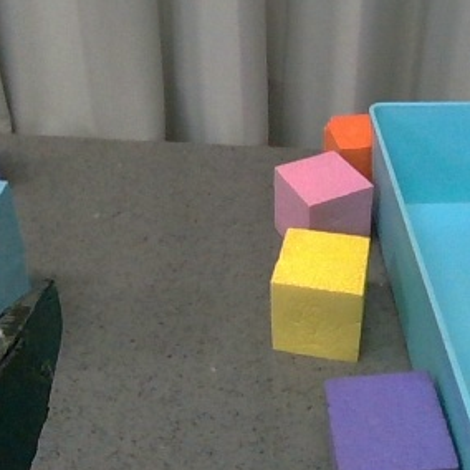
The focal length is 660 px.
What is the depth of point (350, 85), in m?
0.67
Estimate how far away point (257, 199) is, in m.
0.61
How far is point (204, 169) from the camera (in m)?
0.65
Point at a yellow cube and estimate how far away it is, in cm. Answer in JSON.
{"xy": [320, 270], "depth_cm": 42.8}
